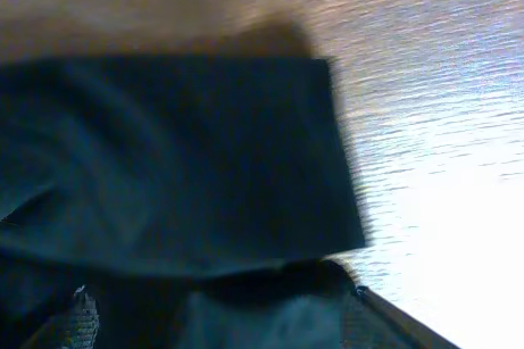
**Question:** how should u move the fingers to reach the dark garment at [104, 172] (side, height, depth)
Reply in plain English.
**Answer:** Approximately 4.1 centimetres to the left, 1.5 centimetres up and 5.0 centimetres forward.

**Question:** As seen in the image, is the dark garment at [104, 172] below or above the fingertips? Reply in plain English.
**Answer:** The dark garment at [104, 172] appears above the fingertips in the image.

